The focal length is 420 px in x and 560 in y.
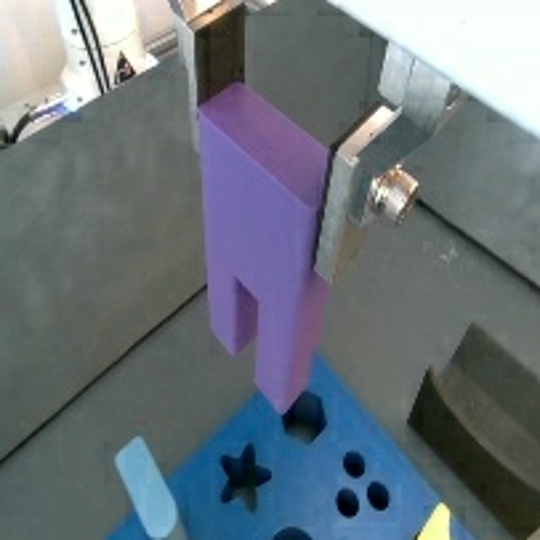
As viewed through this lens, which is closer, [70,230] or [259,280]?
[259,280]

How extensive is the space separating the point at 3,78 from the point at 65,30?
1.155 feet

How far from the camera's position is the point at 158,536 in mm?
234

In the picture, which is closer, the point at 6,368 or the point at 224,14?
the point at 224,14

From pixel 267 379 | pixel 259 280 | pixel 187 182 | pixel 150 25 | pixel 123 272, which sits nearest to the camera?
pixel 259 280

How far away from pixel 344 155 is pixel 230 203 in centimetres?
5.9

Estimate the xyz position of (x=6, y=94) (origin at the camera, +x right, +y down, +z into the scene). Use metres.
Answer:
(-0.538, -0.270, 0.814)

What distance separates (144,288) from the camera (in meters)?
0.48

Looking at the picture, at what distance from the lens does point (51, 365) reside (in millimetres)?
431

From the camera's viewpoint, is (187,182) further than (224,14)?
Yes

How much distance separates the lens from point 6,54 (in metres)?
0.79

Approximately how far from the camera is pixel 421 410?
0.41 metres

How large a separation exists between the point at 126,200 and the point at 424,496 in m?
0.38

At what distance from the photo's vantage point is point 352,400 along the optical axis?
1.286 ft

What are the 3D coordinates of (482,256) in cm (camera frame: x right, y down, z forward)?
(27.6, -1.3, 55.6)

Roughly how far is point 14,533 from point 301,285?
15.13 inches

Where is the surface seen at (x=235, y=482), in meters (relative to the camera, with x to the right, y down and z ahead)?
(-0.032, 0.149, 0.384)

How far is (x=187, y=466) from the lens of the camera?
358 millimetres

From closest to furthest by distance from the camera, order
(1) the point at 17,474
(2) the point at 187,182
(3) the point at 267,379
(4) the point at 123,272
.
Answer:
(3) the point at 267,379 → (1) the point at 17,474 → (4) the point at 123,272 → (2) the point at 187,182

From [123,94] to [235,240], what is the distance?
1.228 ft

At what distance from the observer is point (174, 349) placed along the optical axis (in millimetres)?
481

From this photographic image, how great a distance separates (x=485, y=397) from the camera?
44.3 centimetres

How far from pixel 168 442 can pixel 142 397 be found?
0.176 ft
